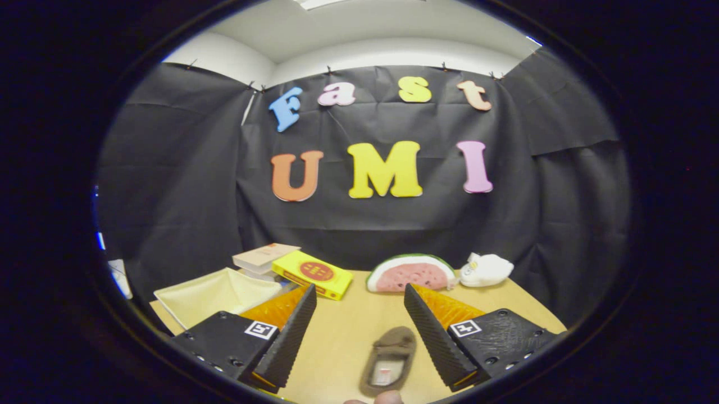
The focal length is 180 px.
- the tabletop at (348, 336) z distance from camera: 31 cm
- the yellow book at (313, 274) z distance from camera: 56 cm
- the point at (282, 90) z distance from camera: 96 cm
- the point at (321, 246) z distance from camera: 92 cm
- the point at (236, 133) z distance from camera: 92 cm
- the point at (249, 139) z distance from camera: 97 cm
